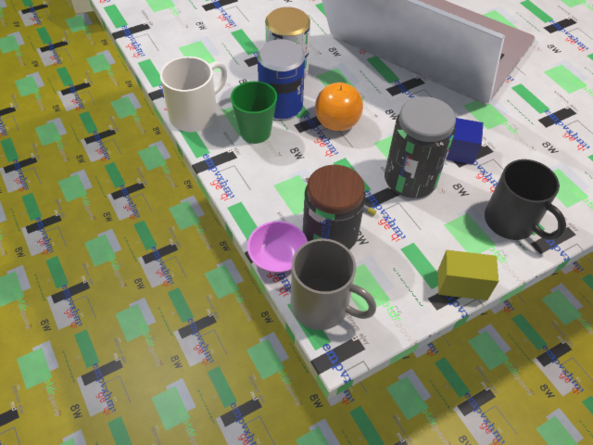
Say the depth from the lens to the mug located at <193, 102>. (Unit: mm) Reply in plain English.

The mug located at <193, 102> sits about 923 millimetres away.

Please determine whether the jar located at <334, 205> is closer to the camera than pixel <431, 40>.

Yes

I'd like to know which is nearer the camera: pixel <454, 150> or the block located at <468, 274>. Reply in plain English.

The block located at <468, 274>.

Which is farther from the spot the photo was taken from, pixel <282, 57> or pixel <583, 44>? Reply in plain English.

I'd go with pixel <583, 44>.

